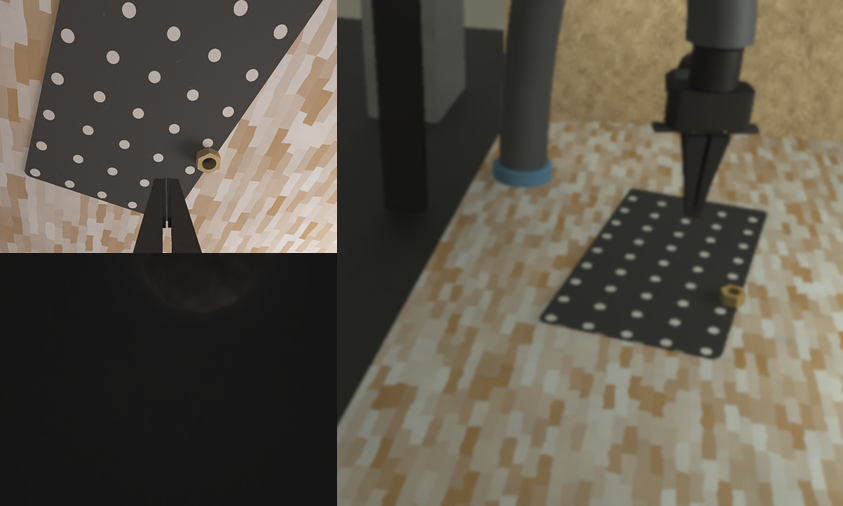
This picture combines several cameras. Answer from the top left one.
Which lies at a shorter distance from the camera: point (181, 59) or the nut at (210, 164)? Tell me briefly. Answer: Of point (181, 59) and the nut at (210, 164), the shallower in depth is point (181, 59).
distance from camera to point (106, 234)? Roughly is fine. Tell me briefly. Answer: The depth of point (106, 234) is 31 cm.
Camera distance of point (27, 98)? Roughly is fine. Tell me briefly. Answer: Looking through the camera, point (27, 98) is about 21 cm away.
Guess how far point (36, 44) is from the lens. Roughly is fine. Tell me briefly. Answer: In camera coordinates, point (36, 44) has a depth of 19 cm.
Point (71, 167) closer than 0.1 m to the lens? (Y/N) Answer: N
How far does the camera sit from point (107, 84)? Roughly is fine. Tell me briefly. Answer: The estimated depth of point (107, 84) from the camera is 21 cm.
